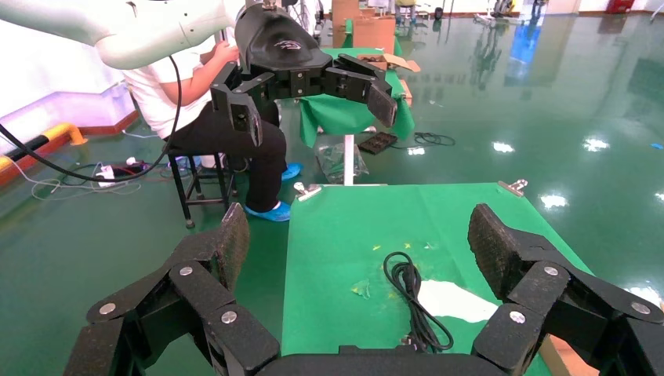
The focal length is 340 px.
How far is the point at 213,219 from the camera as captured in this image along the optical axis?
1.935 m

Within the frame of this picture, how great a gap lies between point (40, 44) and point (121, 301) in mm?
3474

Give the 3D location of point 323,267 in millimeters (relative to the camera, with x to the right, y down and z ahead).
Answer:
(-17, 155, 668)

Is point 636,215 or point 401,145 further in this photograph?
point 401,145

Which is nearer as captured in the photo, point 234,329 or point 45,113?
point 234,329

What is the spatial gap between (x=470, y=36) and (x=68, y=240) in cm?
566.2

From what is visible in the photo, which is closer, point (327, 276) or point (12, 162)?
point (327, 276)

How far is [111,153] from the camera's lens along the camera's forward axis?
2658mm

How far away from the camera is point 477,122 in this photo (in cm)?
286.0

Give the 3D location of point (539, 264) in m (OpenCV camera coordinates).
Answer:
(0.061, 0.022, 0.099)

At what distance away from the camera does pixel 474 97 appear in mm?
3332

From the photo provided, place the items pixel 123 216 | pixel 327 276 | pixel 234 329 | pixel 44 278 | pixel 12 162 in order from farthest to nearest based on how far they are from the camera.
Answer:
pixel 12 162 > pixel 123 216 > pixel 44 278 > pixel 327 276 > pixel 234 329

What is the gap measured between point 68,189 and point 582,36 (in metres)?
6.690

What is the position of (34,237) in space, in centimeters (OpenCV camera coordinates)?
(-161.7, 26.9, 185.2)

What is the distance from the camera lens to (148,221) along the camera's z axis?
1.941m

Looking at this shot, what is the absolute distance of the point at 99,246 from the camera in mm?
1778

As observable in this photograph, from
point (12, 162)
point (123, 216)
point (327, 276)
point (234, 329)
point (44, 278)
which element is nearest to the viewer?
point (234, 329)

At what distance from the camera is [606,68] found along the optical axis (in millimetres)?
3945

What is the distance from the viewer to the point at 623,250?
1.625 m

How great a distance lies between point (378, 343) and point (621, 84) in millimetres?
4401

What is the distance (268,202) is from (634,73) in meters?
4.421

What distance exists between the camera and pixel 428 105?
125.56 inches

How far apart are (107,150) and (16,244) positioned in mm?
1093
